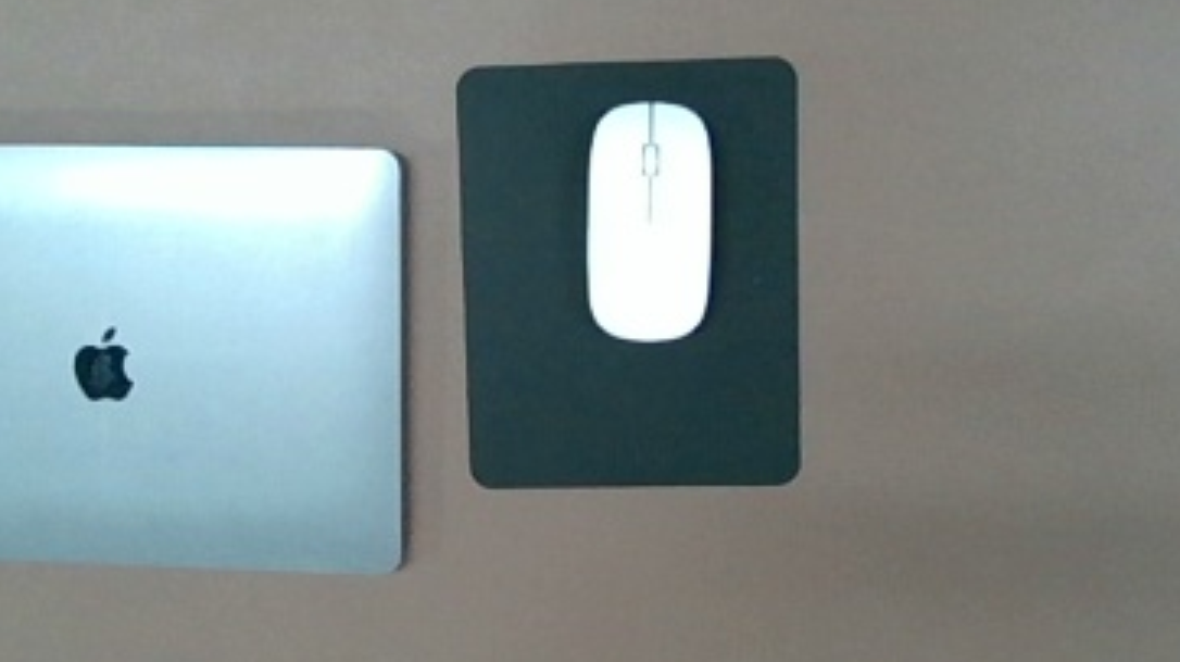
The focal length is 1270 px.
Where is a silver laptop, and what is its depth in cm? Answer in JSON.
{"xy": [102, 353], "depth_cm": 63.6}
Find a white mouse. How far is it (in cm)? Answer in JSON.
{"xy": [653, 167], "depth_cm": 60.6}
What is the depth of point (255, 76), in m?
0.621
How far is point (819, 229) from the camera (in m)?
0.615
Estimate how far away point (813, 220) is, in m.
0.614
